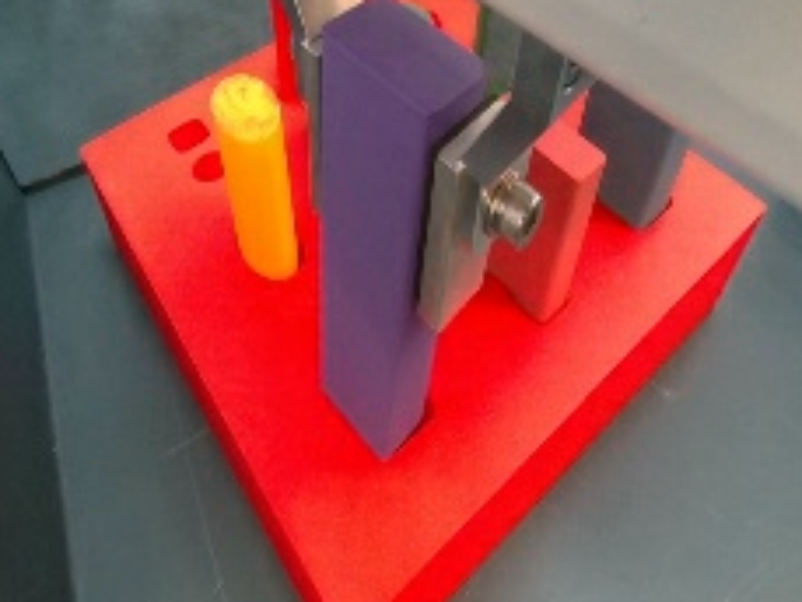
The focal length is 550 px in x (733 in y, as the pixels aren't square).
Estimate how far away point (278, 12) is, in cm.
26.0
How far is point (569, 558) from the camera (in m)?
0.217
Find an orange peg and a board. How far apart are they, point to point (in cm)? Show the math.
Orange peg: at (253, 180), depth ≈ 19.7 cm
Board: at (516, 477), depth ≈ 18.7 cm
Difference in the image plane ≈ 12.1 cm
Depth difference = 19.7 − 18.7 = 1.0 cm
Straight-line distance = √(difference in the image plane² + depth difference²) = √(12.1² + 1.0²) = 12.1 cm
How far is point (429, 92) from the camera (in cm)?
10.8
